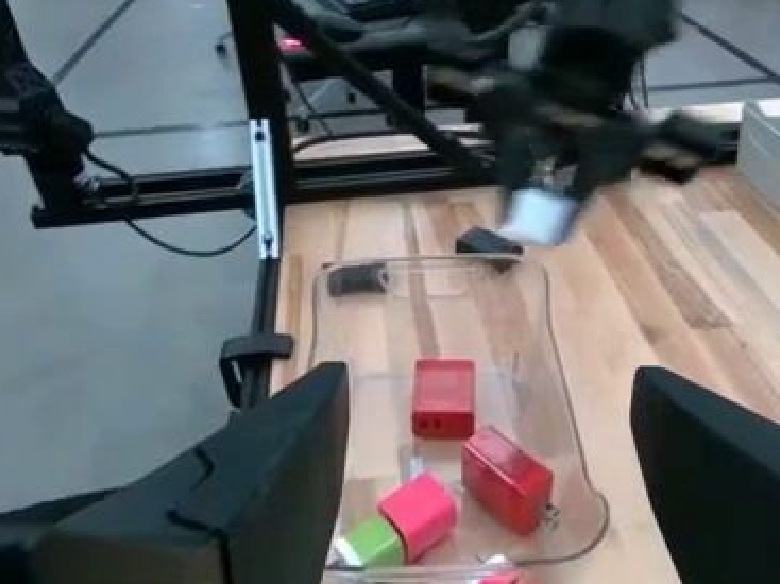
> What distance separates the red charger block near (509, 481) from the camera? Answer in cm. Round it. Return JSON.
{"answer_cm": 43}
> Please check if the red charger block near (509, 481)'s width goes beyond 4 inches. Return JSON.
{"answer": false}
